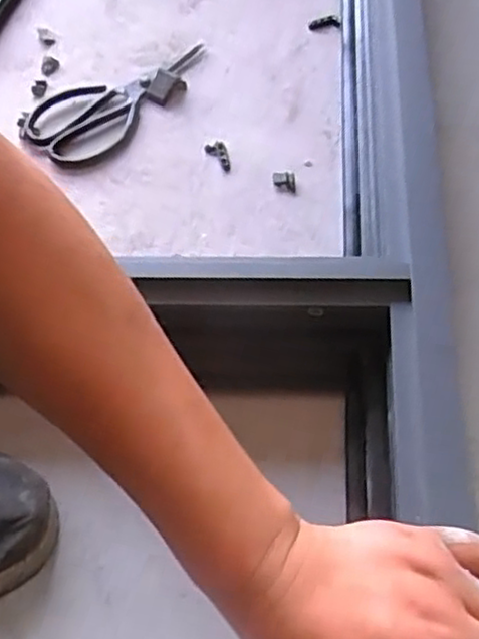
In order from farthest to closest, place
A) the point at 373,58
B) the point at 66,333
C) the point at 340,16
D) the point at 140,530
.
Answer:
the point at 340,16
the point at 373,58
the point at 140,530
the point at 66,333

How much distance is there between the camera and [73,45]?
2.256 feet

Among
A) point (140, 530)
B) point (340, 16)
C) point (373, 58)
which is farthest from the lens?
point (340, 16)

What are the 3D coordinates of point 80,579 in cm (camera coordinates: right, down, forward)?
(-9.2, 15.2, 40.6)

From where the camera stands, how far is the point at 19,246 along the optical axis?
0.878 ft

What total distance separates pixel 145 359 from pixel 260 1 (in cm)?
53.7

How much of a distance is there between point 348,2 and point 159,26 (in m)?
0.179

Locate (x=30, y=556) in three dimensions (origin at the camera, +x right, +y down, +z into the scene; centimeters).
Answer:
(-11.7, 13.3, 39.4)

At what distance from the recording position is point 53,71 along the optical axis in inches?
26.59

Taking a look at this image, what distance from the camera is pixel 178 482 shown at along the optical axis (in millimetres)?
285

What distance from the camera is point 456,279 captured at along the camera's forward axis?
50.0 centimetres

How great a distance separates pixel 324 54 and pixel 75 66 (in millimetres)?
226

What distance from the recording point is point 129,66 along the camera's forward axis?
66.2 cm

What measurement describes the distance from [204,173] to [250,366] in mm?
198

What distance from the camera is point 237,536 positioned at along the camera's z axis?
0.284 metres

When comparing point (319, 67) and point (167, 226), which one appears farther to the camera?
point (319, 67)

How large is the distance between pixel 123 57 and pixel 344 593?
1.793ft

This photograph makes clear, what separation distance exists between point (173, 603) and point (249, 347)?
16.0cm

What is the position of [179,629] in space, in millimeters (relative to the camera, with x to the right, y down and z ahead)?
(-34, 174, 385)

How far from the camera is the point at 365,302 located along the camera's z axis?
40.9 cm

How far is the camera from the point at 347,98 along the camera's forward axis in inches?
23.87

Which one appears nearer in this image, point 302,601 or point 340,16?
point 302,601

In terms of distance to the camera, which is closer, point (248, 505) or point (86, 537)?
point (248, 505)
